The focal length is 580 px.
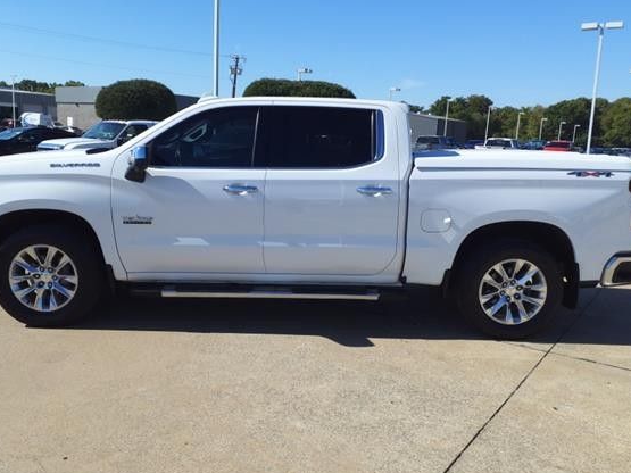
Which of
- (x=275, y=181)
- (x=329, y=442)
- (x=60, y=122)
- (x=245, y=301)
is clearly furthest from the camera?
(x=60, y=122)

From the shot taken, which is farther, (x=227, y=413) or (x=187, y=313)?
(x=187, y=313)

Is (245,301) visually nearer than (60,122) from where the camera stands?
Yes

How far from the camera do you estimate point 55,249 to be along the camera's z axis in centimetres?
472

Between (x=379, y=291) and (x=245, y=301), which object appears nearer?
(x=379, y=291)

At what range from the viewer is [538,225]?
476 cm

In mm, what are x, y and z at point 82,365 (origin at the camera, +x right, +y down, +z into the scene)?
(-1673, 926, 4147)

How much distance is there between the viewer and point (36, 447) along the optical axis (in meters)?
3.13

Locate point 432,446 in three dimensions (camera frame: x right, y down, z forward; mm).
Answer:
(640, 1147, 3211)

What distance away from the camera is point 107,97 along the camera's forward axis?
41.2 meters

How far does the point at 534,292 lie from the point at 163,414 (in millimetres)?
3057

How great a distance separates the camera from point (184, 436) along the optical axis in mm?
3241

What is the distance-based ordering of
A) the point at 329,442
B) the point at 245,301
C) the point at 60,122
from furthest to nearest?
the point at 60,122 > the point at 245,301 > the point at 329,442

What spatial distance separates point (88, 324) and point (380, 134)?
2953mm

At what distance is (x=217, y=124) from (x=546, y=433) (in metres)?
3.24

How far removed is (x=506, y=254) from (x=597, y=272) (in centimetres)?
75

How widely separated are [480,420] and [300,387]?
1.15 meters

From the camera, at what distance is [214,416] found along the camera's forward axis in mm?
3463

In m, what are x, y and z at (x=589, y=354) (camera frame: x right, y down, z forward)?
(2.15, 0.93, 4.64)

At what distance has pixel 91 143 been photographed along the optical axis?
15.0 meters

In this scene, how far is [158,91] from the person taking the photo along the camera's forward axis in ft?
136

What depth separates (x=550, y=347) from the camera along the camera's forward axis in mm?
4771

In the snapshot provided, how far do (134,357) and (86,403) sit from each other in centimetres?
71
